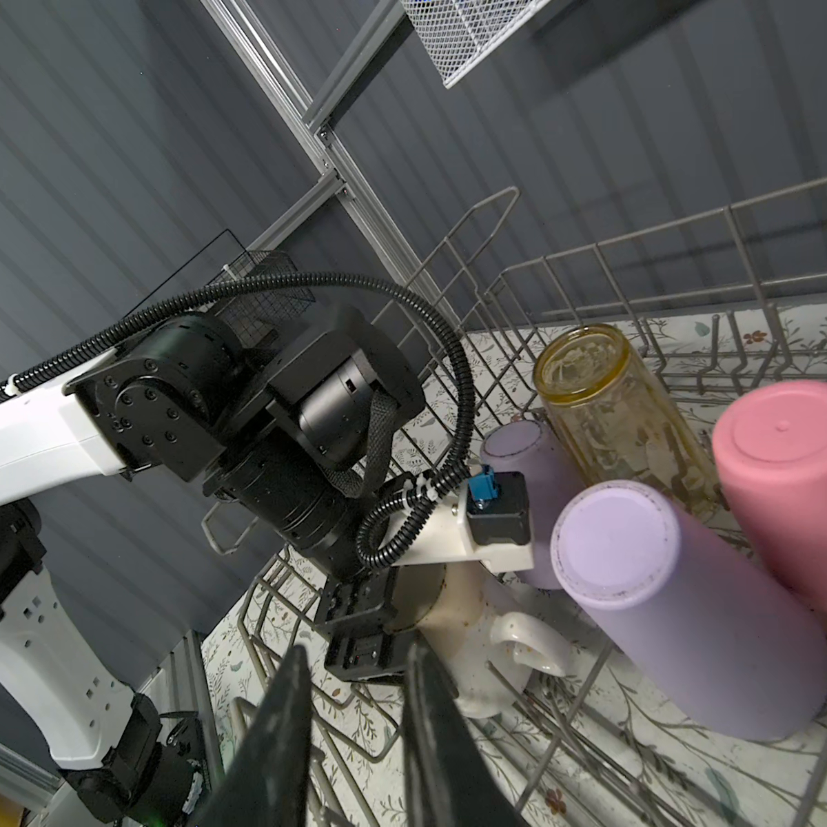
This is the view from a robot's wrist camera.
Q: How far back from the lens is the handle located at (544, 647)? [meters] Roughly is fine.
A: Approx. 0.29m.
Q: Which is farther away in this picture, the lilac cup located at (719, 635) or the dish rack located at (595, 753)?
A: The dish rack.
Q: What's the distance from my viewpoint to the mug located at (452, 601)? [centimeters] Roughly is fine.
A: Approx. 28cm.
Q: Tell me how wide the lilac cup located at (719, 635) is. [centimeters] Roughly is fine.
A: Approx. 7cm.
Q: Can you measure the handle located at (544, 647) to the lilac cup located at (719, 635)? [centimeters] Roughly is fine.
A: Approx. 11cm.
